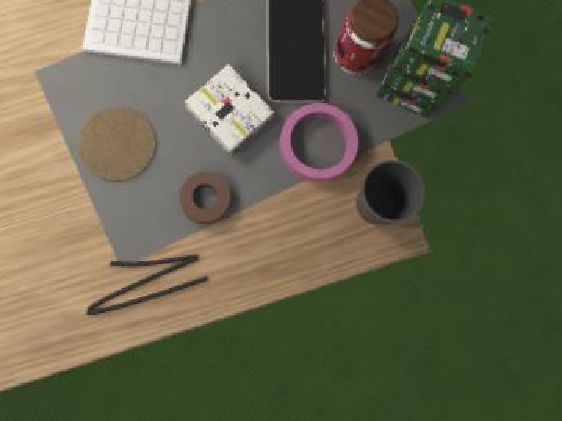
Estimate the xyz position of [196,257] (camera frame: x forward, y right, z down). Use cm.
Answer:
(99.2, -10.5, 5.8)

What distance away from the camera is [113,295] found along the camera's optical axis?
97.6cm

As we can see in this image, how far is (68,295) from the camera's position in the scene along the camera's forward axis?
0.98 meters

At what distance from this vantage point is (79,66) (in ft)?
3.35

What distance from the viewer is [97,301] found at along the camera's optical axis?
97.4cm

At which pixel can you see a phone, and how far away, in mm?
(296, 46), 1042 mm

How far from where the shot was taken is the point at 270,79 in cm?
103.2

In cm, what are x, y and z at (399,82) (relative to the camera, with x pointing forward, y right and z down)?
(97.1, 14.7, -15.8)

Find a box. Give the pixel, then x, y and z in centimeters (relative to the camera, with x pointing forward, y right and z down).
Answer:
[435, 55], at (86.4, 17.0, -17.0)

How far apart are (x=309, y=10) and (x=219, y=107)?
18.9cm

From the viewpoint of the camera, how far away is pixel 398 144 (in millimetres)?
1983

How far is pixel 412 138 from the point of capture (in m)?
1.99

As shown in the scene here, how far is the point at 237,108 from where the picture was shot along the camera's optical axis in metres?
1.00
